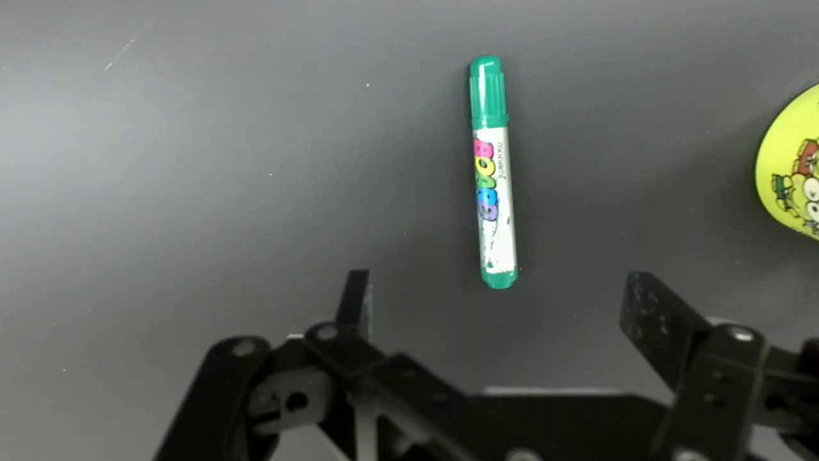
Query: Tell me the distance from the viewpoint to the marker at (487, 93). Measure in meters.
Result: 0.225 meters.
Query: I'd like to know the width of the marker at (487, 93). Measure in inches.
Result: 0.7 inches.
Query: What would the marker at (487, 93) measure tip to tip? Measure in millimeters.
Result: 119 millimeters.
